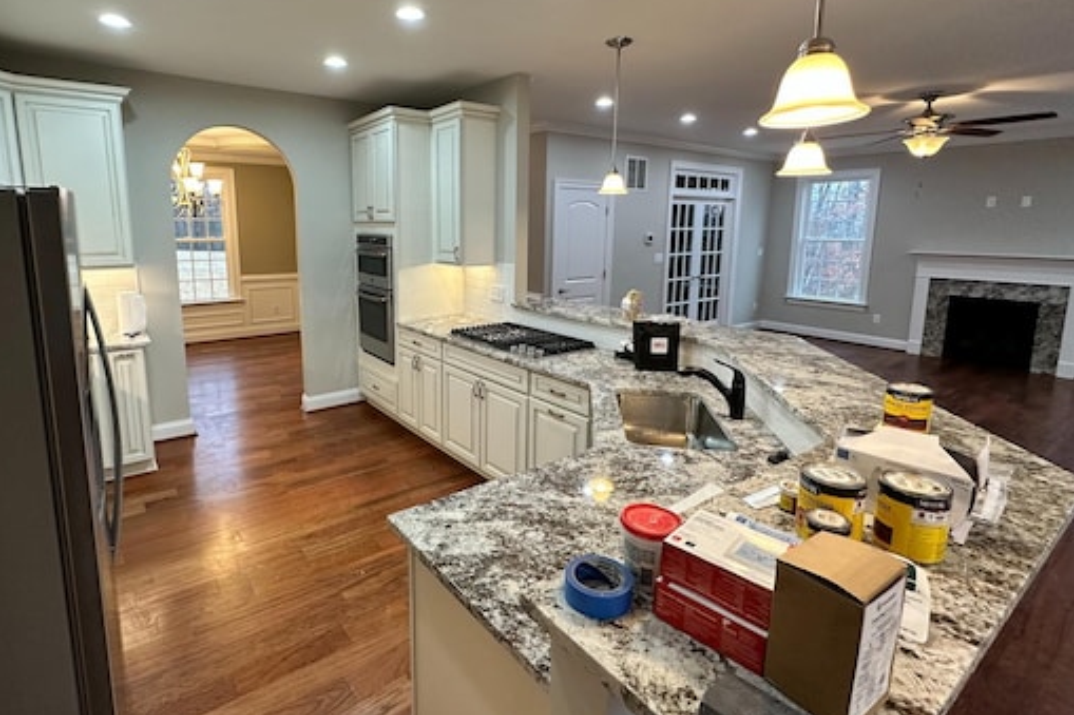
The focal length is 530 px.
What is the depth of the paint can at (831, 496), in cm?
88.9
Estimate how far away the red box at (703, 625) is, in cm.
72.2
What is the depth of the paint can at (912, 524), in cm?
87.7
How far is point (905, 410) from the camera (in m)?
1.237
